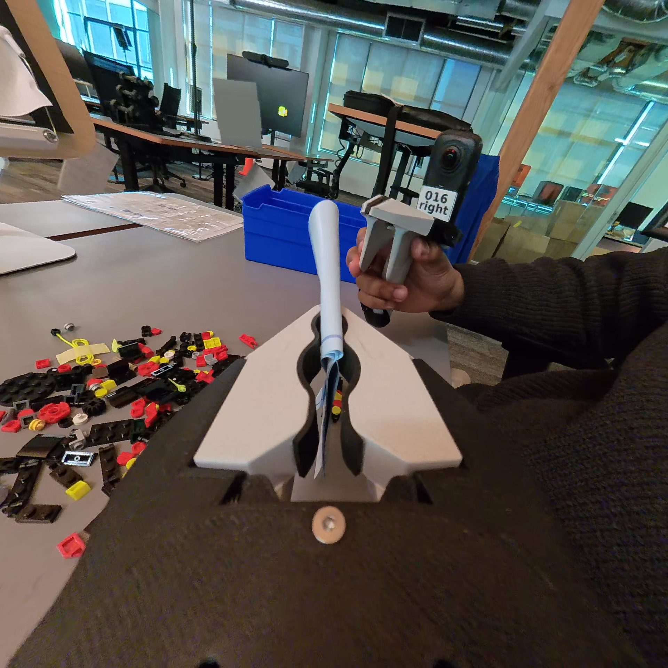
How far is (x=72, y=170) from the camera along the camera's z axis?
1957mm

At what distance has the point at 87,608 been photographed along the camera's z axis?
44 millimetres

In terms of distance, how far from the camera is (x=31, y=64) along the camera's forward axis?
29.6cm

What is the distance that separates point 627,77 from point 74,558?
6.789 meters

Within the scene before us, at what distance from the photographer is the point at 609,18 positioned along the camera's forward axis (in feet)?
8.687

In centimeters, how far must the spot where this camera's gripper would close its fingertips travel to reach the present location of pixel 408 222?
10.0

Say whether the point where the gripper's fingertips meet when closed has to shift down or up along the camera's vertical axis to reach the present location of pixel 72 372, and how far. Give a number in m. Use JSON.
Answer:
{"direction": "down", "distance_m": 0.044}

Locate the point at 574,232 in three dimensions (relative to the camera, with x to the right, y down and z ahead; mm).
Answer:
(3112, -1307, 3625)

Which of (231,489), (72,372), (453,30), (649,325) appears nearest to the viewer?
(231,489)

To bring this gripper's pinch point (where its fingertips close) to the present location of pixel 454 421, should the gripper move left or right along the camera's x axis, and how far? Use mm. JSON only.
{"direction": "right", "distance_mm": 32}

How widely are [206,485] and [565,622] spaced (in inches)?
2.52

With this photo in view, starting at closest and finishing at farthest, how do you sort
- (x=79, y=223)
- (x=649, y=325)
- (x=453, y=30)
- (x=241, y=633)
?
1. (x=241, y=633)
2. (x=649, y=325)
3. (x=79, y=223)
4. (x=453, y=30)

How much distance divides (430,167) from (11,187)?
3716mm

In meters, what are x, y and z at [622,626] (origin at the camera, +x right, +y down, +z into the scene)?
(0.117, 0.119, 0.114)

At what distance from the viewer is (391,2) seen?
3971mm

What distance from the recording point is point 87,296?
1.041 ft

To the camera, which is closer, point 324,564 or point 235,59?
point 324,564

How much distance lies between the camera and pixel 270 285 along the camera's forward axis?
44.4 centimetres

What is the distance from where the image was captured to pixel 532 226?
3924 mm

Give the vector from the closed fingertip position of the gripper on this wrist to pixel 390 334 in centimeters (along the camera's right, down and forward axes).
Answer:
(8.1, 1.6, 25.0)

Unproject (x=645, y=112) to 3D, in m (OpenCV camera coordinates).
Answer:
(3.645, -2.584, 3.275)

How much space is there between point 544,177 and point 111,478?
6747 millimetres

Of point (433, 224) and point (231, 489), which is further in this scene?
point (433, 224)

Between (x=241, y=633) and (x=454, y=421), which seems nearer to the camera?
(x=241, y=633)

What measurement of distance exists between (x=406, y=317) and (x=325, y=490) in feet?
1.062

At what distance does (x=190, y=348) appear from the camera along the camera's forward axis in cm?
28.2

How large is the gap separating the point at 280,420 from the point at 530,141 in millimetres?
3030
